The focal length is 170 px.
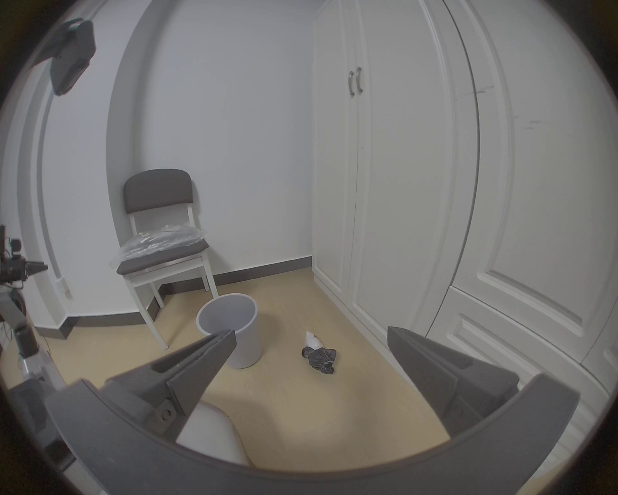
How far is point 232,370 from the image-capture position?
53.5 centimetres

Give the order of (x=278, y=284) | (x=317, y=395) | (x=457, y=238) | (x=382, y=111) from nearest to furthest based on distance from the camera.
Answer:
(x=457, y=238)
(x=382, y=111)
(x=317, y=395)
(x=278, y=284)

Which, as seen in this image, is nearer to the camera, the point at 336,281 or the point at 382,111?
the point at 382,111

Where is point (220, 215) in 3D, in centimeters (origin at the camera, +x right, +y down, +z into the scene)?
(-55.6, -20.6, 95.4)

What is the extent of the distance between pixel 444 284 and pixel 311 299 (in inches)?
29.72

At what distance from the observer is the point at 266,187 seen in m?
1.016

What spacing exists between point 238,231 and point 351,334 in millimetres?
904

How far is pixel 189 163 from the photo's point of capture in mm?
768

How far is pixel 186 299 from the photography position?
3.016ft

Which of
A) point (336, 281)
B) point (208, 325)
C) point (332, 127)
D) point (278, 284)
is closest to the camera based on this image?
point (208, 325)

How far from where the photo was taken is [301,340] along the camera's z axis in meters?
0.699

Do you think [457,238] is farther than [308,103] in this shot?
No

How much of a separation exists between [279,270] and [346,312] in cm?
63.4

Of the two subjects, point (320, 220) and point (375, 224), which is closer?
point (375, 224)

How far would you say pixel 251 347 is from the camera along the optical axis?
0.533 metres

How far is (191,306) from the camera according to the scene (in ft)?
2.827

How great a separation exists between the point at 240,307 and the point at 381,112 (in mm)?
878

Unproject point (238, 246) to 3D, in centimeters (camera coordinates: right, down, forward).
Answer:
(-47.4, -1.6, 107.4)

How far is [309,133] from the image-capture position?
99.5cm

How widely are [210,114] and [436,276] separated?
1.287m

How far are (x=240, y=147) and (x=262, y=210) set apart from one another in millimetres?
419

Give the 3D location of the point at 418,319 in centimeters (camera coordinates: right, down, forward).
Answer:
(33.1, 21.5, 42.2)

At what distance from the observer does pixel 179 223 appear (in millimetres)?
846
